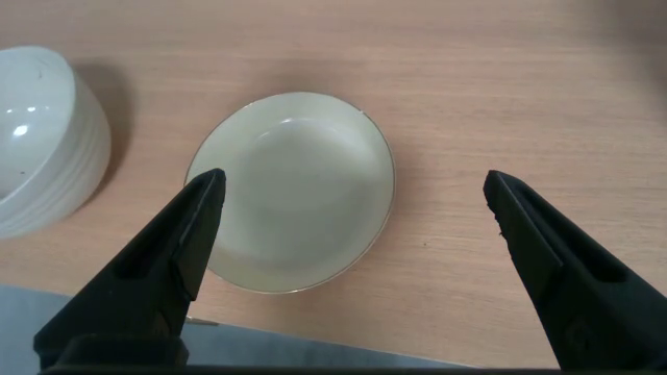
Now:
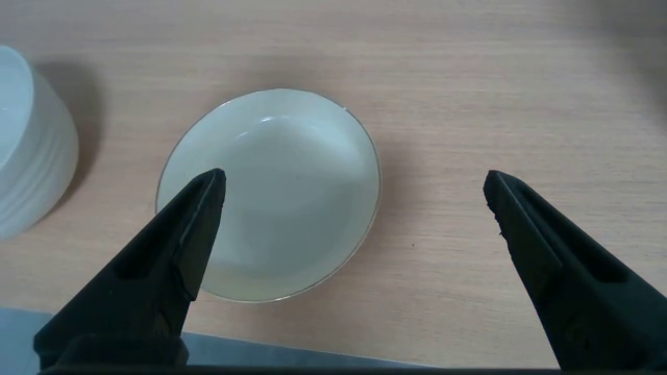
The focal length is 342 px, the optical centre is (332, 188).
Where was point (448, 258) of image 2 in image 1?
[459, 258]
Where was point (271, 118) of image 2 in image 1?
[291, 119]
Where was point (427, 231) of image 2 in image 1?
[439, 231]
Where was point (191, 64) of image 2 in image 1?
[216, 67]
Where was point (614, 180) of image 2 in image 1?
[627, 186]
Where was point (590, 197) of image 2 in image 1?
[602, 202]
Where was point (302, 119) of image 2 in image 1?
[321, 121]
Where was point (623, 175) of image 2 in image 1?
[637, 181]
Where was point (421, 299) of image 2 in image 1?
[431, 296]
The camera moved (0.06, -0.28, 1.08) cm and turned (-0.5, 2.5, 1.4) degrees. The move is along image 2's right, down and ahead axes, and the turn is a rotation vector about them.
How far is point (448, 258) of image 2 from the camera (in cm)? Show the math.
In image 1: (459, 258)
Lens distortion: small
Without the rotation = (459, 258) rotated by (0.5, -2.5, -1.4) degrees = (444, 251)
Shift in y = 251 - 258 = -7 px, too small to triangulate
Depth: about 22.9 cm
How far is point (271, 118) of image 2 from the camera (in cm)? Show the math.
In image 1: (291, 119)
Lens distortion: small
Without the rotation = (291, 119) rotated by (0.5, -2.5, -1.4) degrees = (274, 117)
Shift in x = 274 - 271 = 3 px, too small to triangulate
Depth: about 27.4 cm
